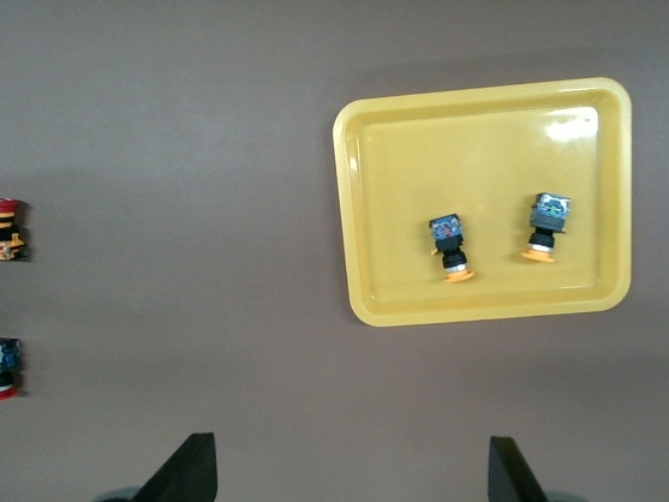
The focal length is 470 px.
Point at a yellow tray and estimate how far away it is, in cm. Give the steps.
Position in the image: (473, 155)
Edge pixels: (341, 216), (630, 191)
Size in the image = sqrt((630 - 341)^2 + (216 - 191)^2) = 290 px
Actual size: about 33.4 cm
Distance from the camera = focal length * actual size / size in the image = 470 * 33.4 / 290 = 54.1 cm
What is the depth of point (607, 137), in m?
0.534
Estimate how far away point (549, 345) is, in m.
0.584
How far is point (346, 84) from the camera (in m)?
0.544
